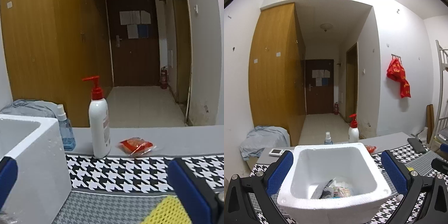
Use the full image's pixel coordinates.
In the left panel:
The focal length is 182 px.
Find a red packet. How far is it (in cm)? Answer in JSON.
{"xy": [136, 144], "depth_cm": 44.2}
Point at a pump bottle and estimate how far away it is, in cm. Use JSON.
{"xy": [99, 123], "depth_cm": 41.2}
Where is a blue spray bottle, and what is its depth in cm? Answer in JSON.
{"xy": [66, 129], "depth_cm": 48.5}
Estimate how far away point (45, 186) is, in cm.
25.1
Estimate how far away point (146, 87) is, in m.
3.767
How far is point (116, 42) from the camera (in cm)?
369.8
